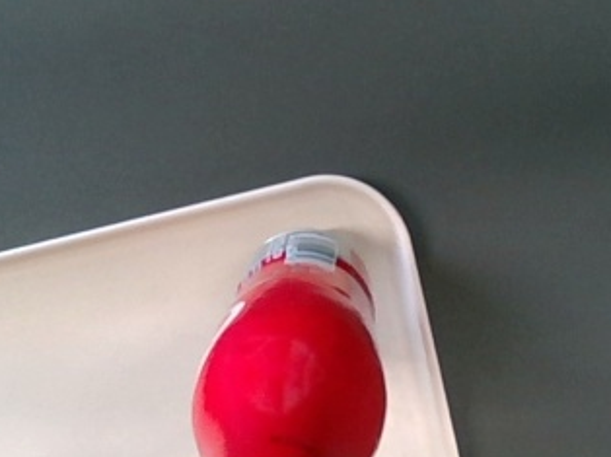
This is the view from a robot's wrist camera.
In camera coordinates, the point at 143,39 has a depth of 12.7 inches.
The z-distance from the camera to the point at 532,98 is 12.2 inches.
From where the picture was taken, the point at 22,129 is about 12.9 inches away.
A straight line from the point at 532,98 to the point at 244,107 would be 4.7 inches long.
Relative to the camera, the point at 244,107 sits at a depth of 12.6 inches.
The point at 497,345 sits 12.3 inches from the camera.
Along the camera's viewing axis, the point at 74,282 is 12.9 inches out.
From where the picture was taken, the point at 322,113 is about 12.5 inches away.
